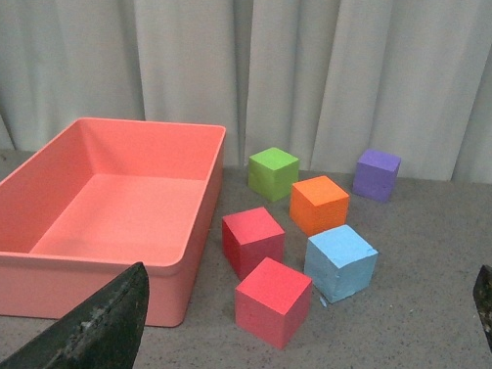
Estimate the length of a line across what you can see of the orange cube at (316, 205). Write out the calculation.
Actual span ≈ 9.2 cm
Edge pixels: (290, 212), (349, 197)
Span in pixels = √((349 − 290)² + (212 − 197)²) = 61 px
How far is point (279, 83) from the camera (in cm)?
63.6
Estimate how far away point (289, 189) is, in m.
0.653
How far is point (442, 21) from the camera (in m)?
0.579
